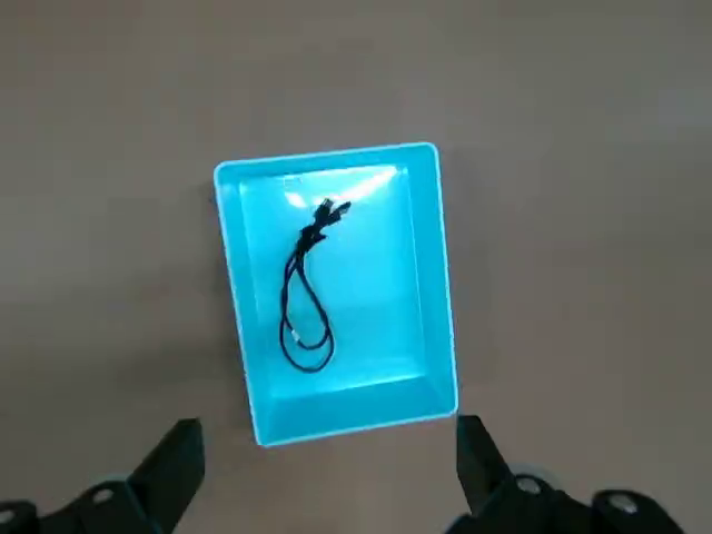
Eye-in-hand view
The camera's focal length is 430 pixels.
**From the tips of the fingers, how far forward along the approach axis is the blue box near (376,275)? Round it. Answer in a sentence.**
The fingertips would draw even with the blue box near (376,275) after a forward move of 17 inches.

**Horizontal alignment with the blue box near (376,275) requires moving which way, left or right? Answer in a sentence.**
With respect to the fingers, the blue box near (376,275) is located on the right.

